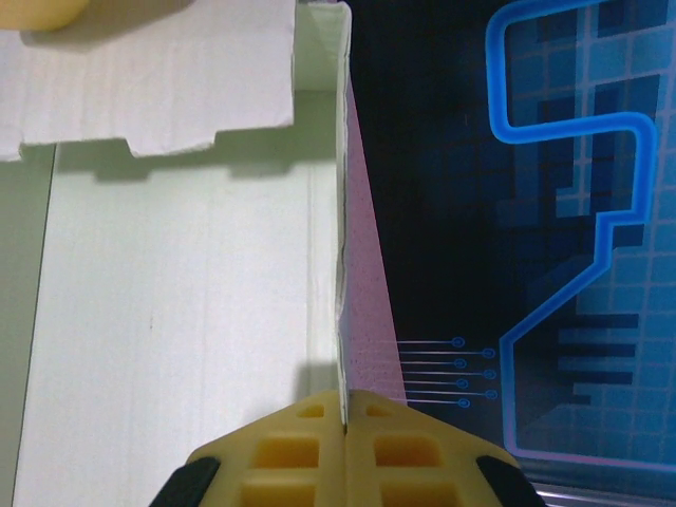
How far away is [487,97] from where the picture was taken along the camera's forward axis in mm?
426

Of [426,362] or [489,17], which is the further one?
[426,362]

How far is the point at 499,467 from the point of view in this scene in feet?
0.20

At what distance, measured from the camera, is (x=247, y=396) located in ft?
0.34

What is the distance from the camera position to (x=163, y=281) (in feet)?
0.35

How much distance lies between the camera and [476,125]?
1.445 feet

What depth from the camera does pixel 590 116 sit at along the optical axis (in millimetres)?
407

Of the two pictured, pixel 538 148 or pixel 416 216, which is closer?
pixel 538 148

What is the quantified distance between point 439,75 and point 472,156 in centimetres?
9.3

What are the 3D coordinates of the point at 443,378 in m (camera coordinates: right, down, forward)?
(0.151, 0.176, 0.602)

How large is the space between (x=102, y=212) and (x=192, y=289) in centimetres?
3.2

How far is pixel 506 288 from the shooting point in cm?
51.3

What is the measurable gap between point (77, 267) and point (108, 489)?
5.8cm

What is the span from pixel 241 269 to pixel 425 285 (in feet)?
1.50

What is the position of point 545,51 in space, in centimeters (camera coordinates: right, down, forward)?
(19.8, -19.9, 39.4)

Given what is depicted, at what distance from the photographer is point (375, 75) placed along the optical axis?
446 millimetres
